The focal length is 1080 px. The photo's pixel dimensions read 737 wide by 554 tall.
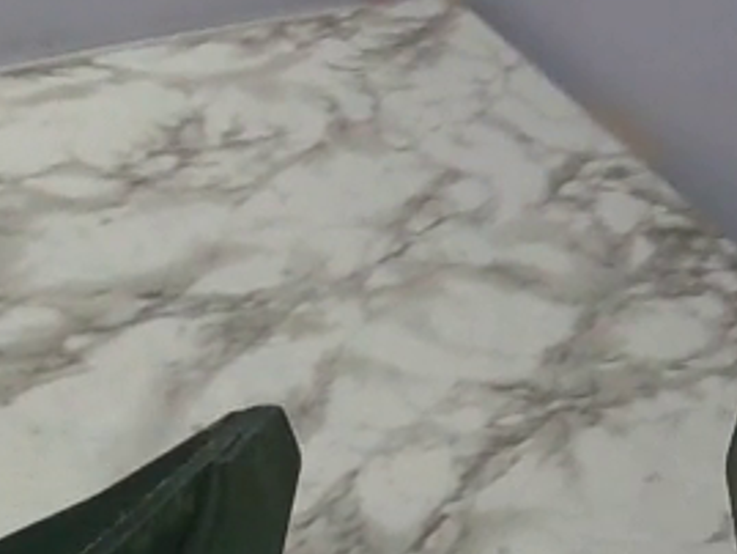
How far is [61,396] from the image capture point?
1.827 feet

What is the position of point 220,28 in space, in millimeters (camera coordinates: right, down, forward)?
(-105, -181, 819)

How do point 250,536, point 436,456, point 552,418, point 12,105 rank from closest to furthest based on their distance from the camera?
1. point 250,536
2. point 436,456
3. point 552,418
4. point 12,105

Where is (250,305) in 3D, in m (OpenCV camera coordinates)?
(-0.065, 0.017, 0.632)

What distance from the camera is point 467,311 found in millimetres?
676

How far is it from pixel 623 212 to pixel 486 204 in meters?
0.117

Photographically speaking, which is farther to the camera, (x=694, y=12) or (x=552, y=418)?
(x=694, y=12)

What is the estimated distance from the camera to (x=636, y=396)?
0.665 m

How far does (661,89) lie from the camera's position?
85.9cm

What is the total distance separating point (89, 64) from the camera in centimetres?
74.6

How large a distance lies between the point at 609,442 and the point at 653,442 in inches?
1.25

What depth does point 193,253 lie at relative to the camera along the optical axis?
0.649 m

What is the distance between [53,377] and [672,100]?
531 mm

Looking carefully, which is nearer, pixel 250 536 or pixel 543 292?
pixel 250 536

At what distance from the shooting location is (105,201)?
0.660m

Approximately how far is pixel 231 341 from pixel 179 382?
0.138 feet

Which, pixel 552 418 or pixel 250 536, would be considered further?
pixel 552 418

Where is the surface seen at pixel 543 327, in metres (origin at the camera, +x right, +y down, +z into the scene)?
(0.113, 0.033, 0.685)

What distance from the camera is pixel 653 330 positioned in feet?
2.343

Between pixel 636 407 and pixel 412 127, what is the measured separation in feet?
0.900

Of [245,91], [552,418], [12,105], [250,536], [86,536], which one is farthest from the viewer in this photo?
[245,91]

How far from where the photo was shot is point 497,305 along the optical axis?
0.689 meters

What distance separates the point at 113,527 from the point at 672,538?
537 mm
